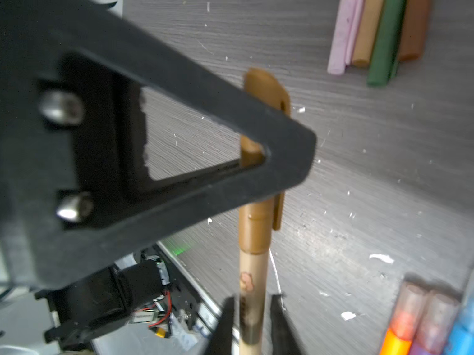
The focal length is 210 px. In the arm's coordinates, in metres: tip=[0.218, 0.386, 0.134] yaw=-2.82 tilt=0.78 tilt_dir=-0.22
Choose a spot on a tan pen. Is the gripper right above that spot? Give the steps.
Tan pen: at (259, 215)
Where the gripper would land: (253, 307)
Gap right in the image ≈ 0.010 m
Gap up in the image ≈ 0.042 m
Image right, in the arm's axes = (cos(yaw), sin(yaw)) = (cos(-2.82), sin(-2.82)) = (-0.949, -0.316)
Image up, in the arm's axes = (-sin(yaw), cos(yaw)) = (0.316, -0.949)
Move = gap right × image right + gap up × image up = 0.010 × (-0.949, -0.316) + 0.042 × (0.316, -0.949) = (0.004, -0.043) m
Goal = tip + move = (0.218, 0.386) + (0.004, -0.043) = (0.222, 0.343) m
Distance to move = √(0.004² + (-0.043)²) = 0.043 m
Lined up (within 0.02 m)? 0.043 ≥ 0.02, so no
